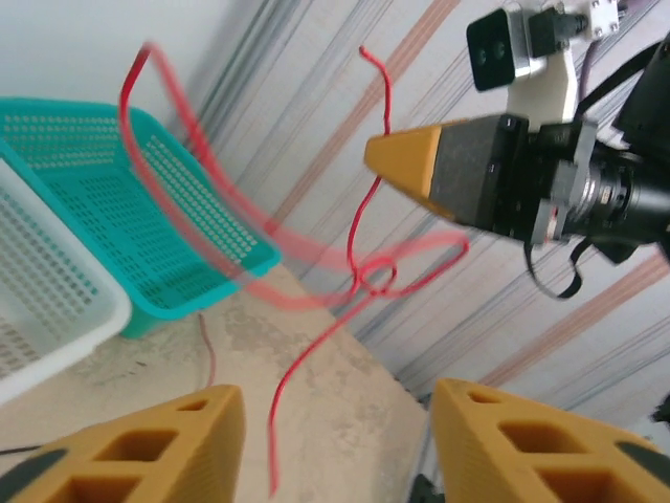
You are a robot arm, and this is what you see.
(1) I'm aiming for the white basket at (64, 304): left or right from here?
Solution: left
(2) how far is the white basket in front of gripper along the direction its pointing
I need it in centimeters. Just the number.
Solution: 27.3
